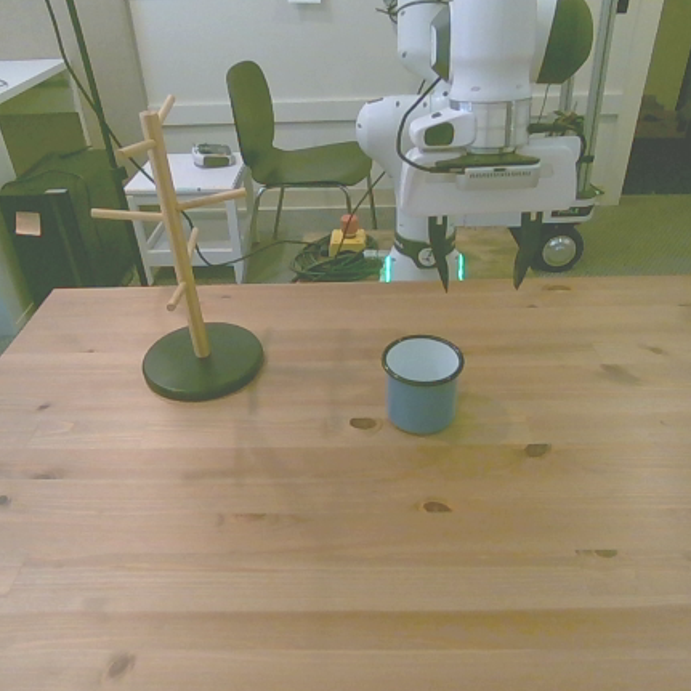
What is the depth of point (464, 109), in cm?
64.7
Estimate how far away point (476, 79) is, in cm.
62.9
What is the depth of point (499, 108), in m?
0.631
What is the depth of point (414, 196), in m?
0.702
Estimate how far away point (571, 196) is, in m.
0.696
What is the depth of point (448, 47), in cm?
66.7
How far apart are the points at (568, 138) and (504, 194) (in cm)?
9.0
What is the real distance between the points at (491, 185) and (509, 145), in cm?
5.4
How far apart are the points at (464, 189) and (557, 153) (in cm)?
10.5
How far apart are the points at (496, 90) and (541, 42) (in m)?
0.110
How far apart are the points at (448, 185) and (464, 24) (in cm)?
16.2
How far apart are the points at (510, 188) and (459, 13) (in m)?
0.189
